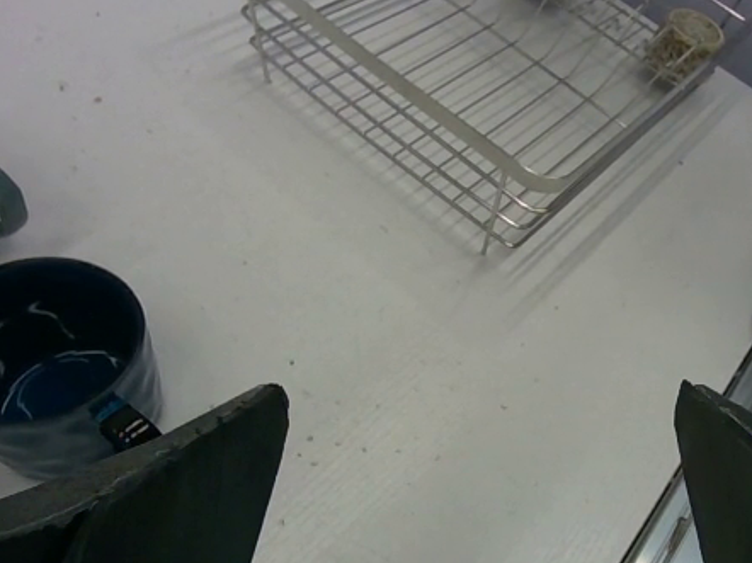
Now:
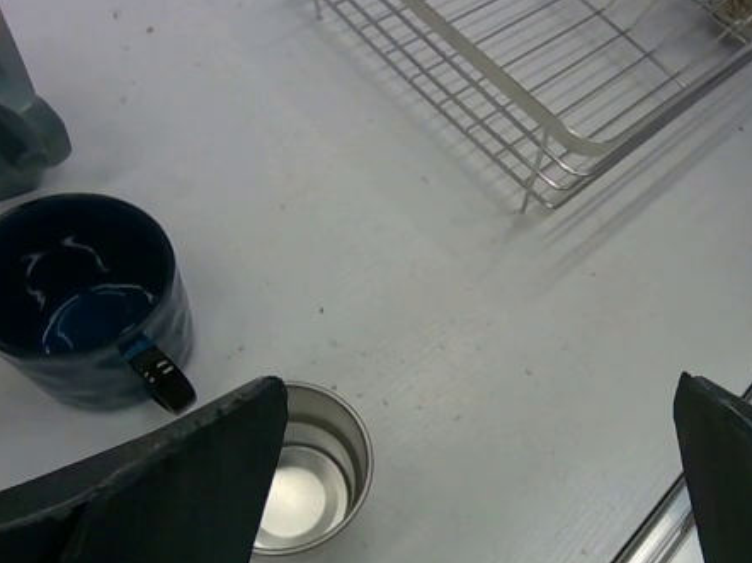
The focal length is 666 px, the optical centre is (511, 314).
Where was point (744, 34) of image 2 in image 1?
[674, 77]
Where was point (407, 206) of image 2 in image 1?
[370, 255]
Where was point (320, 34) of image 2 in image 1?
[270, 97]
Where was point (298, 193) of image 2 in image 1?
[260, 248]
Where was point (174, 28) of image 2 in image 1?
[123, 96]
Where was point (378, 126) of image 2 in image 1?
[335, 180]
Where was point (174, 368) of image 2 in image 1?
[150, 425]
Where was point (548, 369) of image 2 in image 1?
[523, 403]
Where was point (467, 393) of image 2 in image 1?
[445, 433]
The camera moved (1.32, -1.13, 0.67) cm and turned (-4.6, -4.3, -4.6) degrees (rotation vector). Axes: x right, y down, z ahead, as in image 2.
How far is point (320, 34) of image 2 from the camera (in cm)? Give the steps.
In image 1: (270, 97)
Lens distortion: small
Corrected for the turn = (270, 97) rotated by (4.6, 4.3, 4.6) degrees = (339, 25)
Disparity in x = 339 - 320 = 19 px
Pixels from centre = 339 - 511 = -172 px
Depth = (focal length * move right - pixels from centre * move ahead) / disparity = (666 * 1.32 - (-172) * 0.67) / 19 = (879.12 - (-115.24)) / 19 = 994.36 / 19 = 52.3 cm
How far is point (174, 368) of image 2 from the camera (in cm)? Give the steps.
In image 1: (150, 425)
Lens distortion: small
Corrected for the turn = (150, 425) rotated by (4.6, 4.3, 4.6) degrees = (210, 342)
Disparity in x = 210 - 174 = 36 px
Pixels from centre = 210 - 511 = -301 px
Depth = (focal length * move right - pixels from centre * move ahead) / disparity = (666 * 1.32 - (-301) * 0.67) / 36 = (879.12 - (-201.67)) / 36 = 1080.79 / 36 = 30.0 cm
